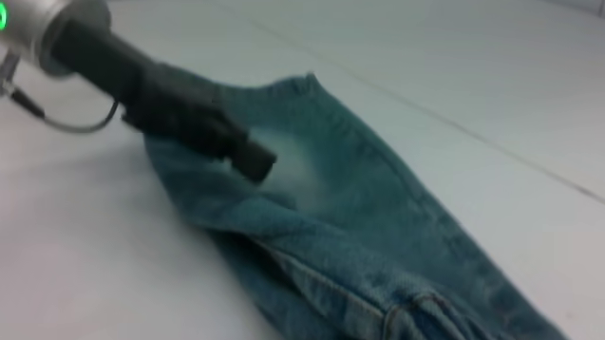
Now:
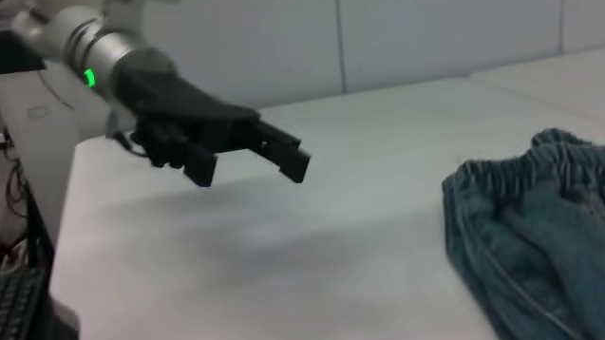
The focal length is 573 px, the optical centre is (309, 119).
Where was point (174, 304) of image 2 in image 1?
out of view
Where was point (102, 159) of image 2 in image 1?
out of view
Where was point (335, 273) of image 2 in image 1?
[19, 184]
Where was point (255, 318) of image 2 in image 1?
out of view
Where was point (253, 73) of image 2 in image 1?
out of view
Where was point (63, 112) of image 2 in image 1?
out of view
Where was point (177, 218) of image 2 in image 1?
out of view
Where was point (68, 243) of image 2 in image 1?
out of view
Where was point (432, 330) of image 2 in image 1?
[95, 227]
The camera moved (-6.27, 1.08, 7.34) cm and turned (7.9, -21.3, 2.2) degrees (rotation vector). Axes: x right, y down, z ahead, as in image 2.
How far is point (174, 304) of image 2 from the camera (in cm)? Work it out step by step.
Match in image 1: out of view, so can't triangulate
Depth by eye ≈ 40.0 cm
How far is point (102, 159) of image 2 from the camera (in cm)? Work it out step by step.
Match in image 1: out of view, so can't triangulate
Depth by eye ≈ 71.0 cm
